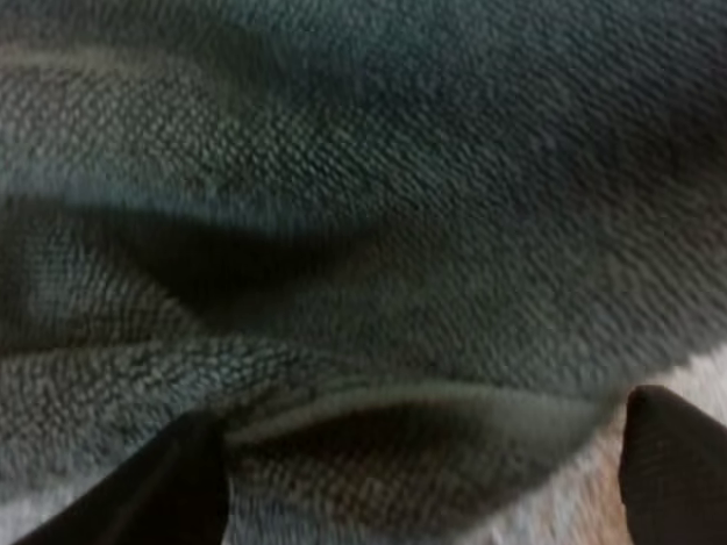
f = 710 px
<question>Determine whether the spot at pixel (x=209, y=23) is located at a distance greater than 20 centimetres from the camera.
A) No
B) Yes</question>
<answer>A</answer>
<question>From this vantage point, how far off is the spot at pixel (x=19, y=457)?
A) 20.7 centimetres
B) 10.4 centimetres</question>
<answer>B</answer>
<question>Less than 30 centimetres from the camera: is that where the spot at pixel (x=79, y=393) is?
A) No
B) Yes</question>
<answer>B</answer>
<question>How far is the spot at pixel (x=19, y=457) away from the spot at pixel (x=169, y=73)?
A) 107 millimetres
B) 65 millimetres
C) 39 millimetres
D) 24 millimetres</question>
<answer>B</answer>
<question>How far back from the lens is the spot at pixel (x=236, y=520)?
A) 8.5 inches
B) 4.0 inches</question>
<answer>B</answer>
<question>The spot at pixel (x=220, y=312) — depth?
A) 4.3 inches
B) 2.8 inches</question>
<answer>A</answer>
